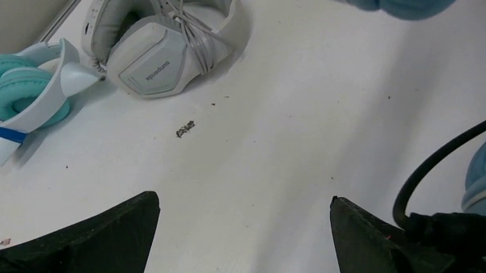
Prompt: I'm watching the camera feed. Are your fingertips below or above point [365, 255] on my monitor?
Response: above

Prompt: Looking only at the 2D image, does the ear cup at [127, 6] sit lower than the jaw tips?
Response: no

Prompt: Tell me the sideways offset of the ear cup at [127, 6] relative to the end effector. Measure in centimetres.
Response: 15.9 cm to the left

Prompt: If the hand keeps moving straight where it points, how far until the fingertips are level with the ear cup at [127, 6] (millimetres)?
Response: 327 mm

